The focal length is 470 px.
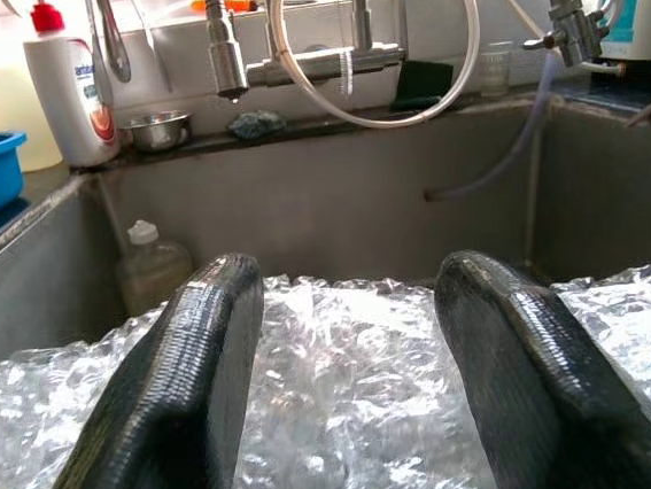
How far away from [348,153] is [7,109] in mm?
385

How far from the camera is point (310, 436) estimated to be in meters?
0.097

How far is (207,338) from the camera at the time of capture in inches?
2.56

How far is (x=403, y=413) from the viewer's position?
0.098 metres

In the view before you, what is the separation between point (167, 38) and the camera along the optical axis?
52.5 cm

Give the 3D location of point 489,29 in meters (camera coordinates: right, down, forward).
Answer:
(0.202, -0.266, 0.557)

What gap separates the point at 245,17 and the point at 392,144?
8.83 inches

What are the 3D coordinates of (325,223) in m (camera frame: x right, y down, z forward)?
(0.000, -0.027, 0.572)

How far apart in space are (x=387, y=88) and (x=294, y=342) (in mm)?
510

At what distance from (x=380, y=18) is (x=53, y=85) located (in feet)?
1.180

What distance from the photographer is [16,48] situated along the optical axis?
47.1 centimetres

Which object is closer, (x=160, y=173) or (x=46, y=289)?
(x=46, y=289)

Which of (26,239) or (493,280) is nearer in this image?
(493,280)

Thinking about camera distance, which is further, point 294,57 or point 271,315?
point 294,57

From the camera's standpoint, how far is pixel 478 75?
0.559 m

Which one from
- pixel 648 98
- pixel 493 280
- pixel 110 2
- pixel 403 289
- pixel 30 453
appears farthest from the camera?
pixel 110 2

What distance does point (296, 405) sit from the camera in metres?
0.102

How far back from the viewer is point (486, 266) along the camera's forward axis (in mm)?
86

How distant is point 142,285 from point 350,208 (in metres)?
0.259

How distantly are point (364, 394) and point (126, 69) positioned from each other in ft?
1.734

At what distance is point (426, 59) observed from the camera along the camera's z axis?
559 mm

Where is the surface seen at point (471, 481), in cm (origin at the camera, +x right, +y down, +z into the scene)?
(2.7, 4.4, 8.6)

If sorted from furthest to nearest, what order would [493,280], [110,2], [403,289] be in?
1. [110,2]
2. [403,289]
3. [493,280]
